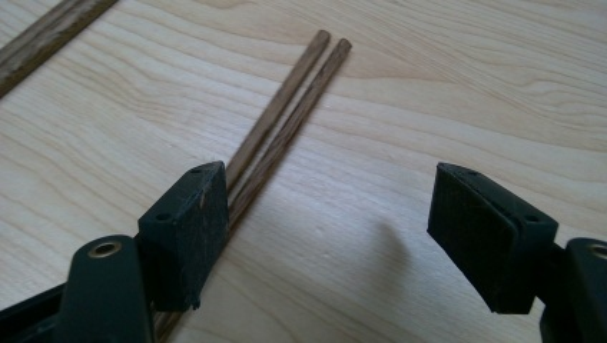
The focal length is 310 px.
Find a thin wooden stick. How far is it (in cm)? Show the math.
Location: (26, 53)
Edges: (35, 22), (58, 49)
Apparent span = √((58 − 35)² + (49 − 22)²) = 35 px
Physical span ≈ 1.6 cm
Depth = focal length × physical span ÷ apparent span = 310 × 1.6 ÷ 35 = 14.2 cm
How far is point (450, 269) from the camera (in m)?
0.11
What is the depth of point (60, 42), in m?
0.14
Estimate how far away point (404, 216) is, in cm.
12.0
